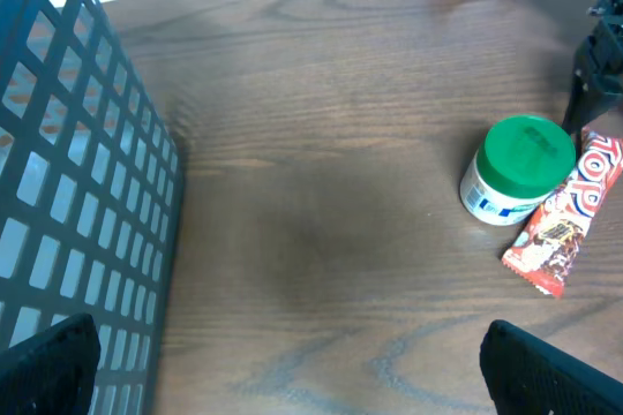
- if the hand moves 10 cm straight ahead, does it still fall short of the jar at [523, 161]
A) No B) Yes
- B)
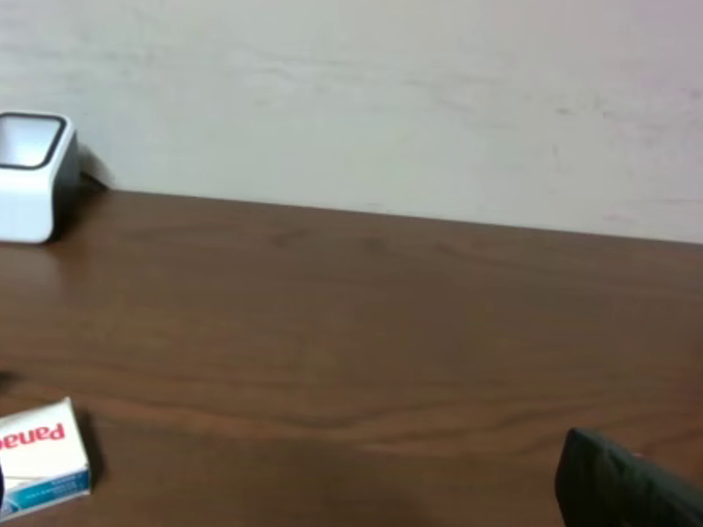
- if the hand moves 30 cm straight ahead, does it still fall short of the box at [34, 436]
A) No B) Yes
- A)
